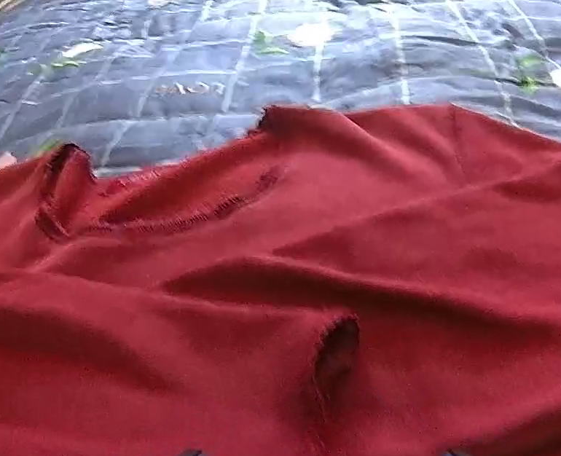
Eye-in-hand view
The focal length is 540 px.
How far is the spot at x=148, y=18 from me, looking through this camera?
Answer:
597 millimeters
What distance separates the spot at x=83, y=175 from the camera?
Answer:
327 millimeters
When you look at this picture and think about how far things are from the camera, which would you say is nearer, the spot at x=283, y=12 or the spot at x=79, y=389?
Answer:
the spot at x=79, y=389
